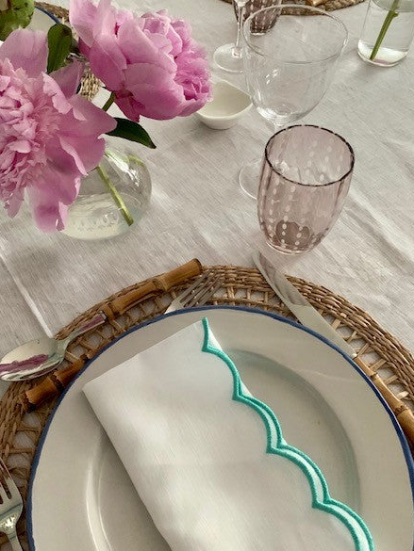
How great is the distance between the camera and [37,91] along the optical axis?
15.3 inches

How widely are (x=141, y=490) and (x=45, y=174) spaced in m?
0.24

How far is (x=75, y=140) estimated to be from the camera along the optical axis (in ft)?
1.36

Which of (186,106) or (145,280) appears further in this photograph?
(145,280)

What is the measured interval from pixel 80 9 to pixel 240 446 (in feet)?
1.07

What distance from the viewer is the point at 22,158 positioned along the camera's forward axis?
39cm

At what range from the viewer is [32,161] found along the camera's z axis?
1.30ft

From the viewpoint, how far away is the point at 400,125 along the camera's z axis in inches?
28.6

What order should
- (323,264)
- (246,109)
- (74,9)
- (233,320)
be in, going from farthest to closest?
(246,109), (323,264), (233,320), (74,9)

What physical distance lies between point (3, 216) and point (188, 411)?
342 mm

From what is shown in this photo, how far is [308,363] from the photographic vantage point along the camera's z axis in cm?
47

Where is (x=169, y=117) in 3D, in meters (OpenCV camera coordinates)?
(-0.03, -0.12, 0.43)

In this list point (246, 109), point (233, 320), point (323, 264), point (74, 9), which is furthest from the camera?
point (246, 109)

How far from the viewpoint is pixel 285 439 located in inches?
17.8

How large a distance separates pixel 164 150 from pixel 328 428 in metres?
0.40

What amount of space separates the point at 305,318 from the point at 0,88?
1.01 feet

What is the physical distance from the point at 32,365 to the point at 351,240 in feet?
1.14

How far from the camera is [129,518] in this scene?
1.38ft

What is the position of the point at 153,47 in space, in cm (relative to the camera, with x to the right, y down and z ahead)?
(-4, -15, 39)

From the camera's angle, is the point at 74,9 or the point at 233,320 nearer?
the point at 74,9

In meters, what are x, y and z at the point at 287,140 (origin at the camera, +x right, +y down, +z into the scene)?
(0.08, -0.13, 0.57)

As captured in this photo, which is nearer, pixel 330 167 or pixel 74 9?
pixel 74 9

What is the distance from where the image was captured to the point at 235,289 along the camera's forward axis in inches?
21.8
